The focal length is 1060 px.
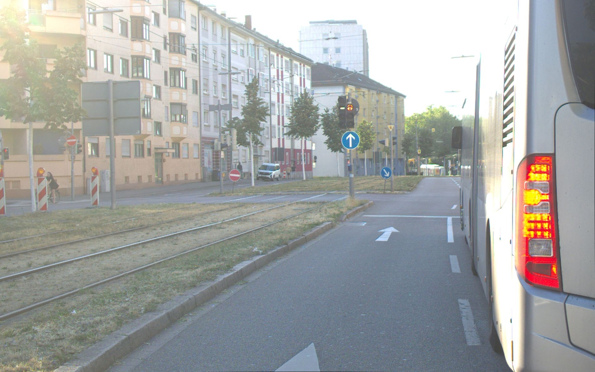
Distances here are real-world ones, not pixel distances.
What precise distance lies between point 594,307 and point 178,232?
19622 millimetres

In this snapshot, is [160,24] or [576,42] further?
[160,24]

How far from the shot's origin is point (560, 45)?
523 cm

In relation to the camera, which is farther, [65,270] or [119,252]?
[119,252]

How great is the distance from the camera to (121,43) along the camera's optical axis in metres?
70.5

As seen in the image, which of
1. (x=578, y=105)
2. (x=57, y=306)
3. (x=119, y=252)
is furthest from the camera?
(x=119, y=252)

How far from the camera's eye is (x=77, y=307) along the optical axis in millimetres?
11102

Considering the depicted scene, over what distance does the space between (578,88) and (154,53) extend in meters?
71.6

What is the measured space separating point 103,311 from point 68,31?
176ft

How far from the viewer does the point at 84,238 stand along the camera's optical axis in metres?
22.3

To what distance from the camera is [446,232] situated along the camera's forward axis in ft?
80.1

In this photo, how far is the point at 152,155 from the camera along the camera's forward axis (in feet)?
254

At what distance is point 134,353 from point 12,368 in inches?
44.7

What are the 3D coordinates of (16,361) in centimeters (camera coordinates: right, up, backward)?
(-201, -128, -764)

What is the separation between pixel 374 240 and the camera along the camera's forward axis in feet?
70.4

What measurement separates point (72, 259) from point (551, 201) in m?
12.9

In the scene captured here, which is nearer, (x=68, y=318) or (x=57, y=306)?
(x=68, y=318)

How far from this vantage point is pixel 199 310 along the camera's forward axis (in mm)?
10808

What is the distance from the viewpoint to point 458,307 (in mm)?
11495

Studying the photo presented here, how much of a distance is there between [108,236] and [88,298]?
457 inches

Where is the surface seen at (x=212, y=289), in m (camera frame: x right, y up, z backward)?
(-0.93, -1.18, -11.84)

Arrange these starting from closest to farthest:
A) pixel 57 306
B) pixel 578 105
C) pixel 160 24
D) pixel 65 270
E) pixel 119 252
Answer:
pixel 578 105 → pixel 57 306 → pixel 65 270 → pixel 119 252 → pixel 160 24

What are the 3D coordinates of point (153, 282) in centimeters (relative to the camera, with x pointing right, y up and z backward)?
(-173, -121, -1292)
